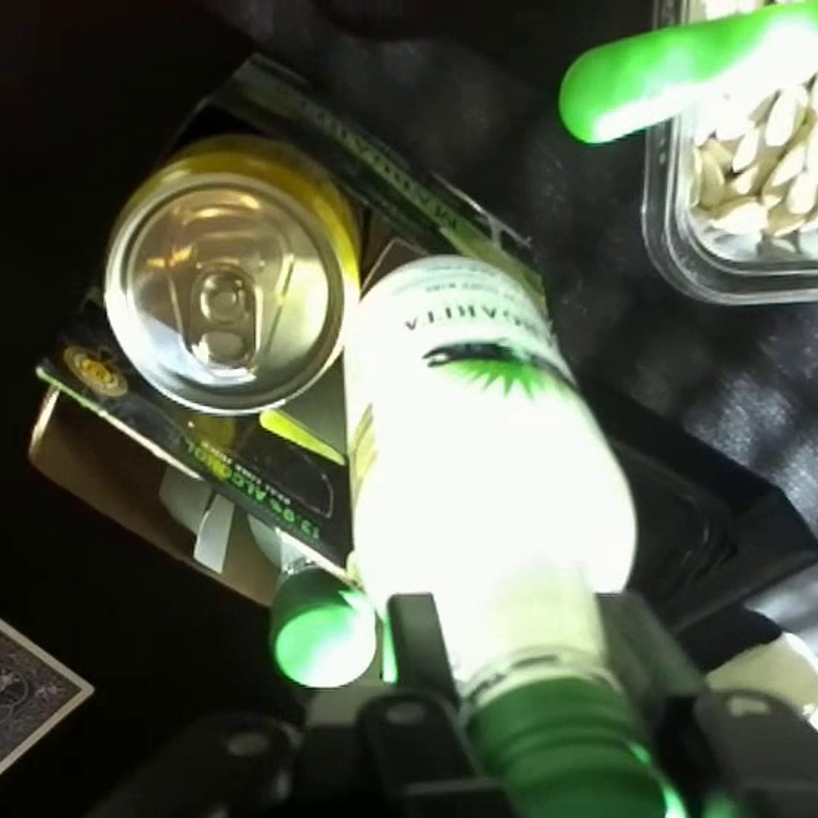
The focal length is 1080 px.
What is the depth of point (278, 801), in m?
0.118
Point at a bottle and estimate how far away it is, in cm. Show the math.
Location: (493, 507)
Endpoints: (369, 595), (633, 560)
Apparent size = √((633 − 369)² + (595 − 560)²) = 266 px
True size ≈ 4.3 cm
Distance from the camera = focal length × true size ÷ apparent size = 1080 × 4.3 ÷ 266 = 17.5 cm
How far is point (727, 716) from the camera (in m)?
0.127
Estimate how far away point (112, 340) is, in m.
0.246
